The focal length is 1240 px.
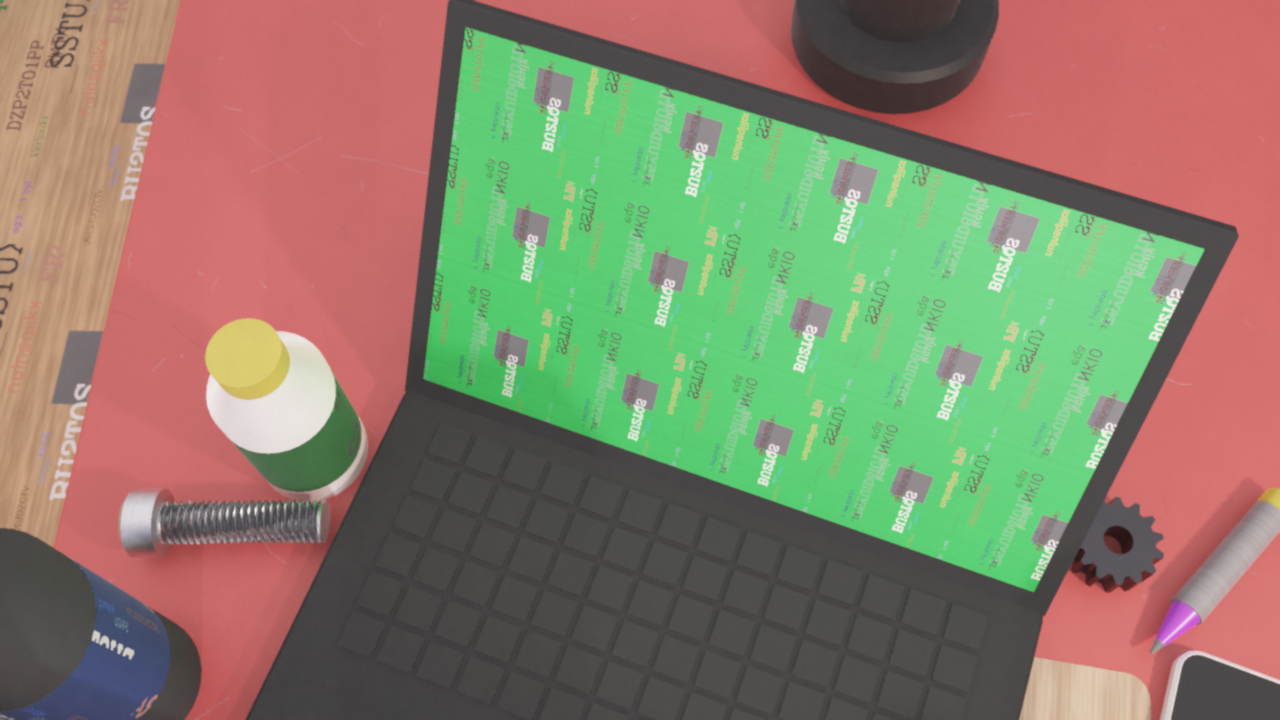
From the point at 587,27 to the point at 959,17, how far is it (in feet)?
0.66

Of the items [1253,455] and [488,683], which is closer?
[488,683]

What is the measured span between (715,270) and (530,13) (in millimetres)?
264

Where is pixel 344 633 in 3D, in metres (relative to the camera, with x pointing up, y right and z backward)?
(-0.120, -0.130, -0.544)

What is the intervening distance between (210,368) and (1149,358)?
0.36 metres

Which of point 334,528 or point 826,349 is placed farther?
point 334,528

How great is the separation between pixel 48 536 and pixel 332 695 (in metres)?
0.91

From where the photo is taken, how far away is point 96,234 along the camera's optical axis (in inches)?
57.20

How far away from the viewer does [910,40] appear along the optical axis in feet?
2.12

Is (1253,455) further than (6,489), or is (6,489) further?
(6,489)

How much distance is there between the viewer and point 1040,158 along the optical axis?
659 mm

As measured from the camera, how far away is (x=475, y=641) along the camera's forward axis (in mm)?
543

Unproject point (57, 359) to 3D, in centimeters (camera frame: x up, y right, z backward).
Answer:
(0.1, -65.1, -138.7)

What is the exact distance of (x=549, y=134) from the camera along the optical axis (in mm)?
506

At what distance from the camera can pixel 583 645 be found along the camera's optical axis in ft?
1.78

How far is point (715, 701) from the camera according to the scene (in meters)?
0.53

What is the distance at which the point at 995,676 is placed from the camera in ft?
1.76
